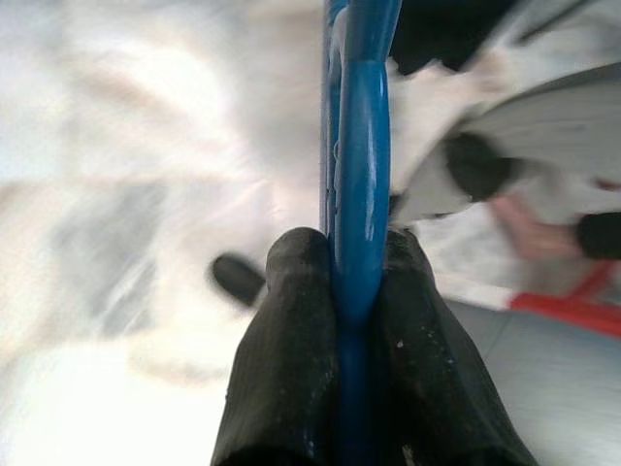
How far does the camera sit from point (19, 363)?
1.803ft

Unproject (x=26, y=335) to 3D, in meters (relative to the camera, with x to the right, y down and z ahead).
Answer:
(-0.413, 0.141, 0.553)

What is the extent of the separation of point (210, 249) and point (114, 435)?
0.312 metres

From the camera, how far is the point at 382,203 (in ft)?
0.222

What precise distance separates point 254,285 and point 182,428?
25.0 centimetres

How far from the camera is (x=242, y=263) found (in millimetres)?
647

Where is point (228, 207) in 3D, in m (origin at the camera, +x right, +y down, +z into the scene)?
(-0.143, -0.049, 0.652)

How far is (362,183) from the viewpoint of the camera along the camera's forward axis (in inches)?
2.62

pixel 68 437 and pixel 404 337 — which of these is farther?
pixel 68 437

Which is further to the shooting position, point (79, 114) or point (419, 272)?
point (79, 114)

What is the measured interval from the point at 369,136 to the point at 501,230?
902 mm

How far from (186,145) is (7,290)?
13.10 inches

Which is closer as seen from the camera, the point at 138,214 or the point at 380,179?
the point at 380,179

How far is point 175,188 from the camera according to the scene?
2.052ft

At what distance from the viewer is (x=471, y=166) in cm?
41.4

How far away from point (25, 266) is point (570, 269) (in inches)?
40.87

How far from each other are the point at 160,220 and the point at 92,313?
0.556ft

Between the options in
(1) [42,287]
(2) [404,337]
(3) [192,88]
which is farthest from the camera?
(3) [192,88]

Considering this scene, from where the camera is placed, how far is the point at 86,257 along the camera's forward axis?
58.0cm

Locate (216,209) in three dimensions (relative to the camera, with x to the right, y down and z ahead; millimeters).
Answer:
(-161, -46, 645)

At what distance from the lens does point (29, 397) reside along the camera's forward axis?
0.552 meters

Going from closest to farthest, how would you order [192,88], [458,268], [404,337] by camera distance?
[404,337] → [192,88] → [458,268]

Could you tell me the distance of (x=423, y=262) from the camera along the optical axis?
7.7 centimetres
